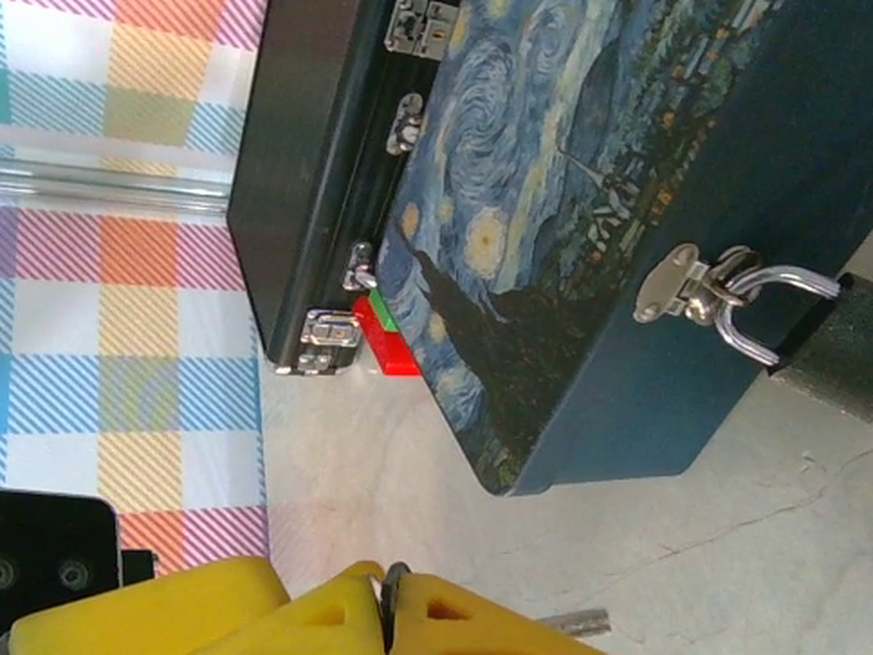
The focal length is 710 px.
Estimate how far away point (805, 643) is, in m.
0.203
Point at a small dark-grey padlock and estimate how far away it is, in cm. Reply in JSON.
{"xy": [866, 347], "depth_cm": 16.9}
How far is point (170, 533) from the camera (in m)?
0.764
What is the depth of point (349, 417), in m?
0.531
